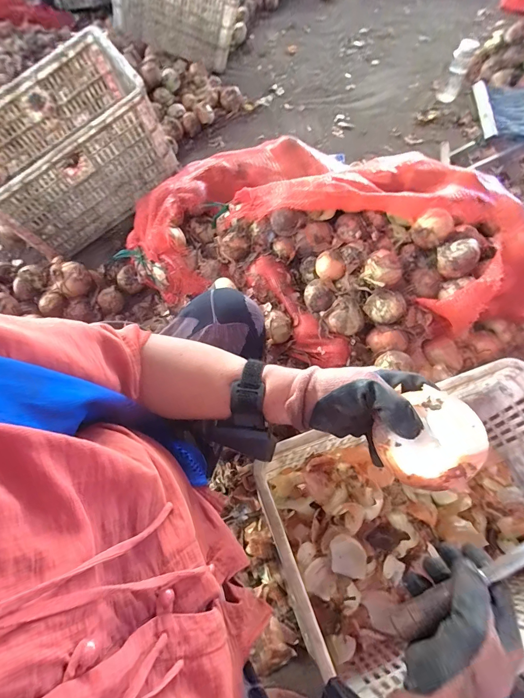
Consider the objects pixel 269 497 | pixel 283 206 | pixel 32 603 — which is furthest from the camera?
pixel 283 206

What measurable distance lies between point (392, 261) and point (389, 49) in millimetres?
1468

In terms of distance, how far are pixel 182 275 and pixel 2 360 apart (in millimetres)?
681

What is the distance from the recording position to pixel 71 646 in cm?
15.2

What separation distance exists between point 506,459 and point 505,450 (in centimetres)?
2.0

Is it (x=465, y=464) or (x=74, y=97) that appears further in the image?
(x=74, y=97)

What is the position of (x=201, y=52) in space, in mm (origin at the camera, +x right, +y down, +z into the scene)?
(-252, -1188, 1417)

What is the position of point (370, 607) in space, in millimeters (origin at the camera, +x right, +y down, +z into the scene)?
(190, 464, 582)

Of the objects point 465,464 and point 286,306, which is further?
point 286,306

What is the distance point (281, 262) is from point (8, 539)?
783mm

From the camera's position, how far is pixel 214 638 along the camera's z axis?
23.2cm

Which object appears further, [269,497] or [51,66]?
[51,66]

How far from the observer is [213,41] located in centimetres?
140.9

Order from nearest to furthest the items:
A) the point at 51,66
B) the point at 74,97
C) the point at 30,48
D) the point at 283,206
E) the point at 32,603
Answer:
the point at 32,603 → the point at 283,206 → the point at 51,66 → the point at 74,97 → the point at 30,48

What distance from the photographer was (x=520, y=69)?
143.4 cm

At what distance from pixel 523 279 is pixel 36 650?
976mm

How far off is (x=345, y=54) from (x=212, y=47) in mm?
617

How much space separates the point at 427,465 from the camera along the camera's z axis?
0.998ft

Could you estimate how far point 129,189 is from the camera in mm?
1014

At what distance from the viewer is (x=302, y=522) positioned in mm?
633

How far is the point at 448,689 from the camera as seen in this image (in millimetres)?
240

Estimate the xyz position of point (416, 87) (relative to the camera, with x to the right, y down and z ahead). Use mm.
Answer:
(640, -1087, 1514)

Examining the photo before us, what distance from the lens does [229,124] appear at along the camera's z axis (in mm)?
1384
